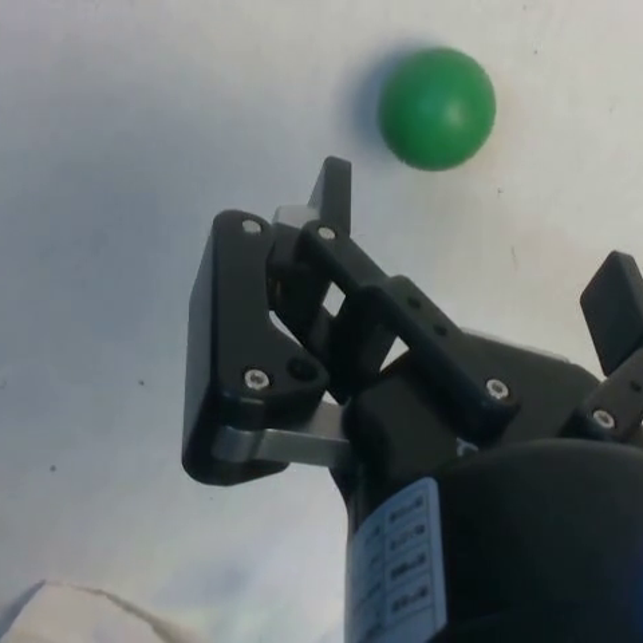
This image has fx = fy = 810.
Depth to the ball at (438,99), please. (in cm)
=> Approximately 28.4 cm
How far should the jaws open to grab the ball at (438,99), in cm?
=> Approximately 4.2 cm
